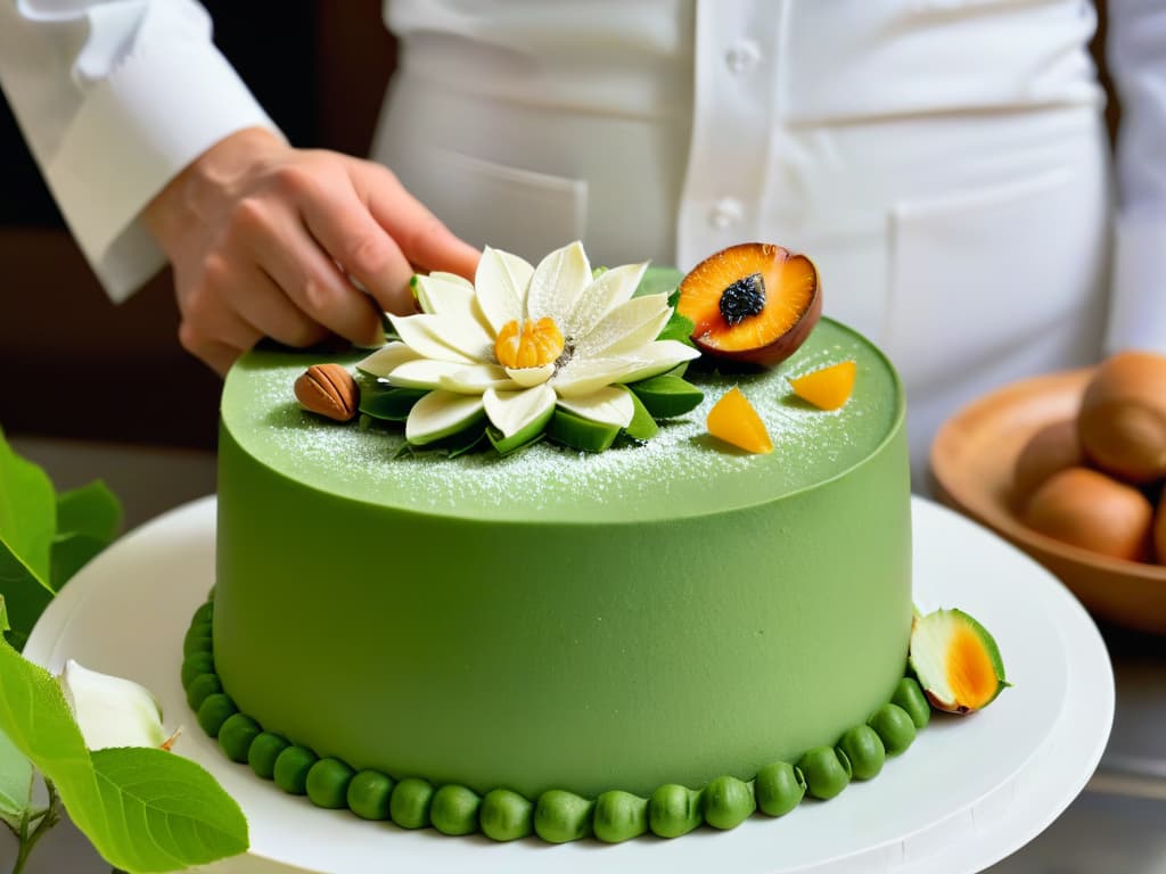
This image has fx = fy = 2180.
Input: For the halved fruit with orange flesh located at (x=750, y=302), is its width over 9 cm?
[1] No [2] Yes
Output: [1] No
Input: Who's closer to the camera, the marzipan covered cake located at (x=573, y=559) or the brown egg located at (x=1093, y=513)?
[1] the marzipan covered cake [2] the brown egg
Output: [1] the marzipan covered cake
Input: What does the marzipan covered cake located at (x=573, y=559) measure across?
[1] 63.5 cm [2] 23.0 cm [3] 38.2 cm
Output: [2] 23.0 cm
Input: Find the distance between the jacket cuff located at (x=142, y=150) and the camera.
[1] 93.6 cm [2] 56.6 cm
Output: [1] 93.6 cm
